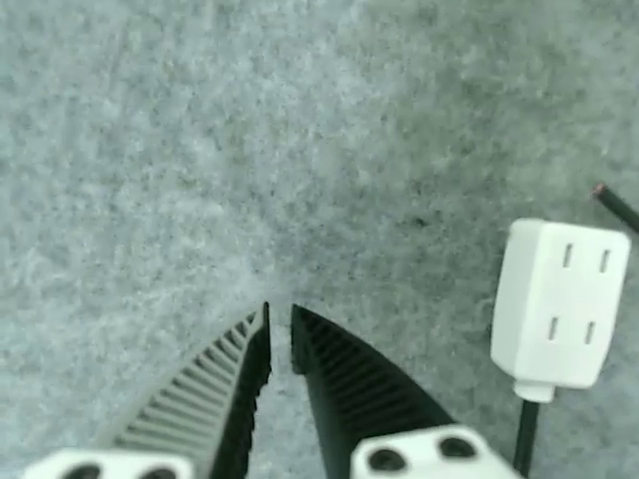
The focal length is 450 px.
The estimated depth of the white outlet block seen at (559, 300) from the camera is 13 cm.
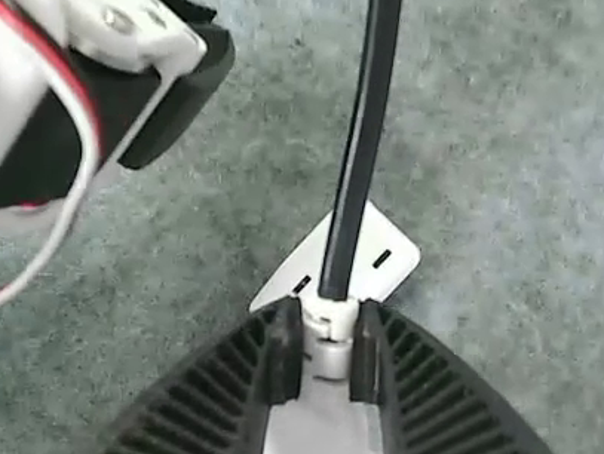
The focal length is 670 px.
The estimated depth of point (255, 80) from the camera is 23 cm.
